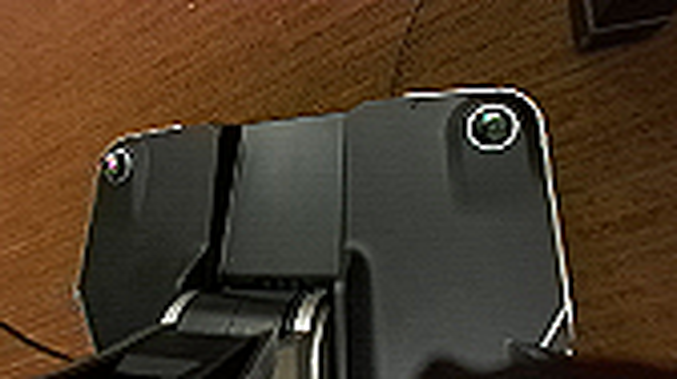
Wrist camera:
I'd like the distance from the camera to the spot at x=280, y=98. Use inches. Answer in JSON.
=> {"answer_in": 31.5}
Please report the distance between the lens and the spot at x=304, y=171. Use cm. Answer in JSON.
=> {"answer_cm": 50.3}
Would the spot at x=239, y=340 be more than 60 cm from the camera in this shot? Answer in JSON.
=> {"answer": false}
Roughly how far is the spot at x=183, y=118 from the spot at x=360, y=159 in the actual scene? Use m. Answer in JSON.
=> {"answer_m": 0.599}
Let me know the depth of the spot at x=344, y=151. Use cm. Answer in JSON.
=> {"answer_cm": 46.7}
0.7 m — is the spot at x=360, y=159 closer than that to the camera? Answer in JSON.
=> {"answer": true}
